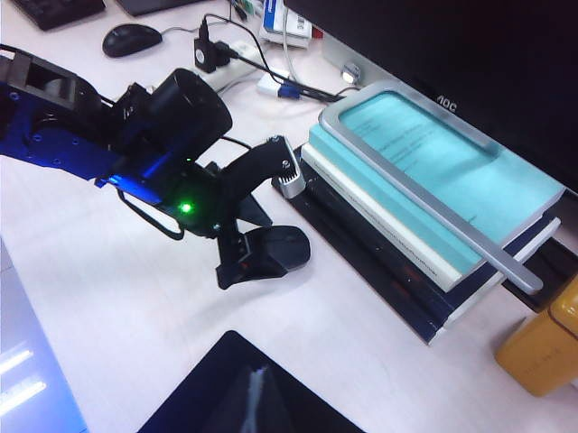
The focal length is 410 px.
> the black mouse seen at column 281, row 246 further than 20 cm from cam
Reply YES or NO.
YES.
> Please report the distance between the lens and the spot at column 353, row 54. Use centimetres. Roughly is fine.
72 cm.
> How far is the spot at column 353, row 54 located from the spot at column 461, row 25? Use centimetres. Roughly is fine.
38 cm.
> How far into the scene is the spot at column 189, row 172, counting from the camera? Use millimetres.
366 mm.
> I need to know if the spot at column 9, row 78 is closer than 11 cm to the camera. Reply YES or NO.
NO.
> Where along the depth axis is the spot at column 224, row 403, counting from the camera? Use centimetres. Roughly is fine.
41 cm.
